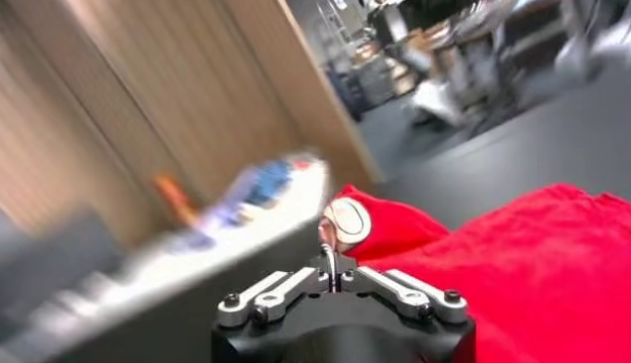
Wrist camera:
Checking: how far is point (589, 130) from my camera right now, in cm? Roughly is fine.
roughly 40 cm
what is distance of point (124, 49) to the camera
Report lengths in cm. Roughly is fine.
roughly 123 cm
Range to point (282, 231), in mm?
roughly 665 mm
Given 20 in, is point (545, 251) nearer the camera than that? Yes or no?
yes
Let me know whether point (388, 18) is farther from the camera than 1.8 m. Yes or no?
yes
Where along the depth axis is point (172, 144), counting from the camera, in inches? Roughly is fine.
roughly 53 in
